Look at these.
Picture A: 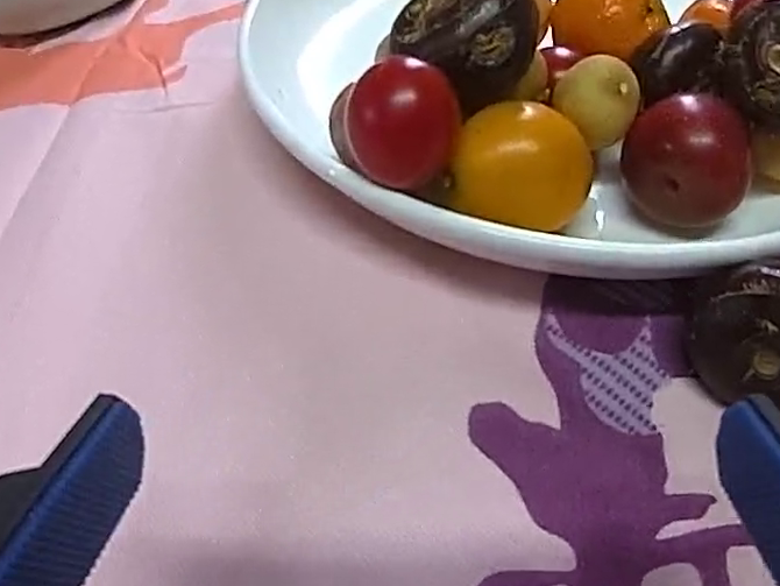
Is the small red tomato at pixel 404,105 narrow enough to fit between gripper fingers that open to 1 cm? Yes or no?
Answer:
No.
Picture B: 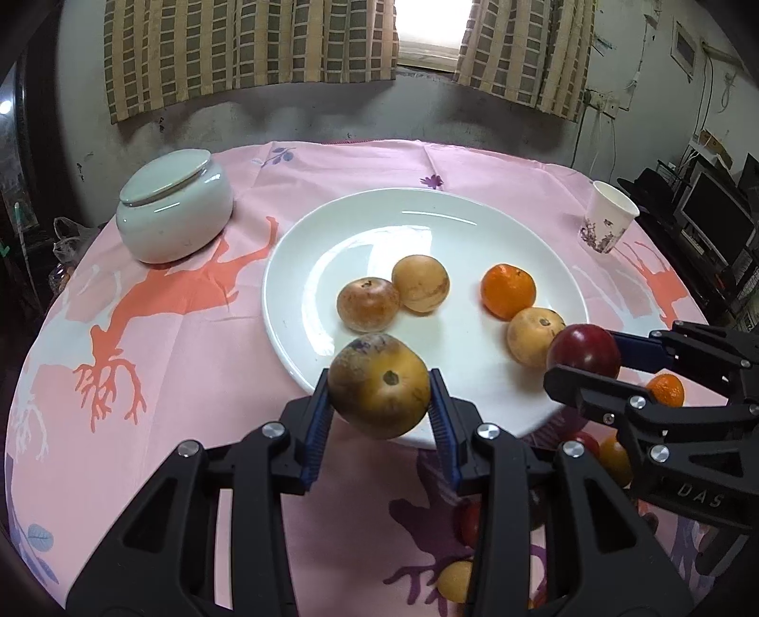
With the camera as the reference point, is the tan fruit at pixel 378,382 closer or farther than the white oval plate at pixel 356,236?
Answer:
closer
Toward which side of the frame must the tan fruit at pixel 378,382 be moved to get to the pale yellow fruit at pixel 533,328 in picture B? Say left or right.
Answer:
right
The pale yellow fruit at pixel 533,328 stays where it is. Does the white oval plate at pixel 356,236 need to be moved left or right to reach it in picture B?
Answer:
right
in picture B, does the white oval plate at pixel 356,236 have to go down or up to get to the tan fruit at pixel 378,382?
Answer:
down
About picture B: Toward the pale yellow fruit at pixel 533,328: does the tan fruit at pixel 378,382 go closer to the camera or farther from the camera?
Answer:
farther
